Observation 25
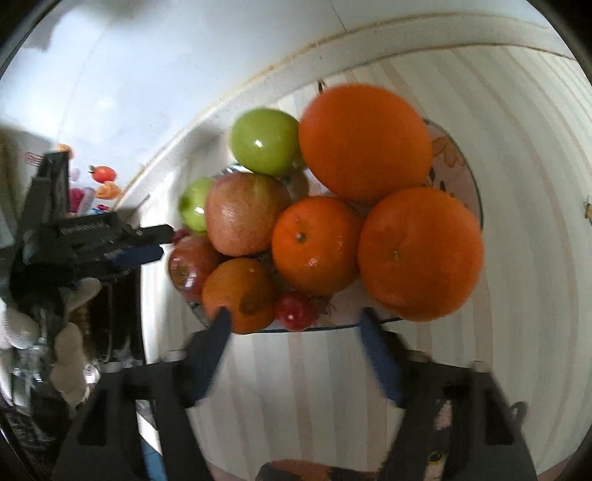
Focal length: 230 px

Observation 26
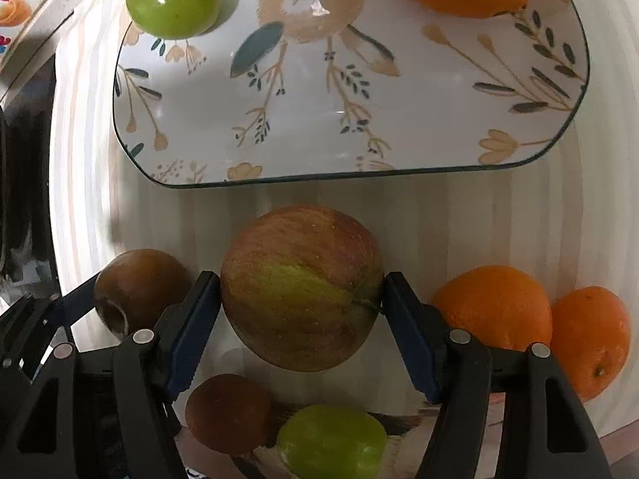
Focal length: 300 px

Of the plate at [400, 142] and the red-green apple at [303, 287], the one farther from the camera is the plate.
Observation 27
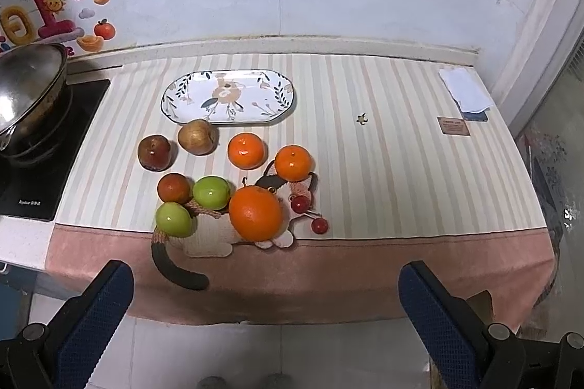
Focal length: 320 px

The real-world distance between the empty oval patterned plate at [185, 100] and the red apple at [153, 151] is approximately 7 in.
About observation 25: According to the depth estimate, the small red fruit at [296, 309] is 5 in from the camera.
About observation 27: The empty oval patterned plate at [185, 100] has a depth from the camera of 26 in.
